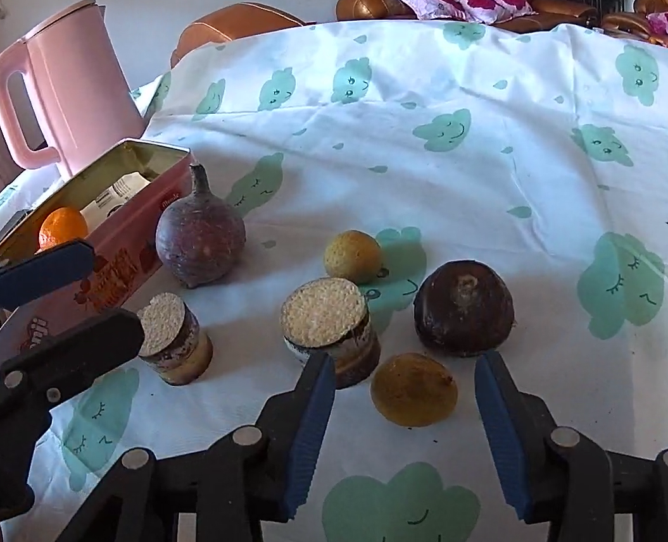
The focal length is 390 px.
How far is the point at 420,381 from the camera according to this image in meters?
0.120

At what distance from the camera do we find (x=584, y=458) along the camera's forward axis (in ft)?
0.194

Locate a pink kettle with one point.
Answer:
(61,104)

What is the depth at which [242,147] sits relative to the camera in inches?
12.60

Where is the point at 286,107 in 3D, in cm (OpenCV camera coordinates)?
(-5.4, -16.8, 37.9)

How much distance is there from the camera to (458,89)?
1.038ft

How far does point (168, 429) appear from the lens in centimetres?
15.2

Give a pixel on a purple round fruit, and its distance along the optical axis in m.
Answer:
[200,238], 0.186 m

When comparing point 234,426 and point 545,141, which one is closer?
point 234,426

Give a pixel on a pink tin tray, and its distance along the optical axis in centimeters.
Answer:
(100, 269), 20.3 centimeters

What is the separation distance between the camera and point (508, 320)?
0.132 m

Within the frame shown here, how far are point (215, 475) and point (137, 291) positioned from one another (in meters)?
0.190

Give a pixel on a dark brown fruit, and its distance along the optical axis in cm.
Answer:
(464, 308), 13.7 cm

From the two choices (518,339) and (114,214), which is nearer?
(518,339)

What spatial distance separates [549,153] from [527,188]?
0.037 metres

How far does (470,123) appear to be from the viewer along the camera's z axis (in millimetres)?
274

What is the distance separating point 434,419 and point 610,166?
0.210 meters

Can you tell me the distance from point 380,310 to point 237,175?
0.579 feet

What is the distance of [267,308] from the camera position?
18.9cm

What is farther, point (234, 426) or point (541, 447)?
point (234, 426)

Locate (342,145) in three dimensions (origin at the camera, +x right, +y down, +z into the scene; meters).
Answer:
(0.004, -0.097, 0.289)
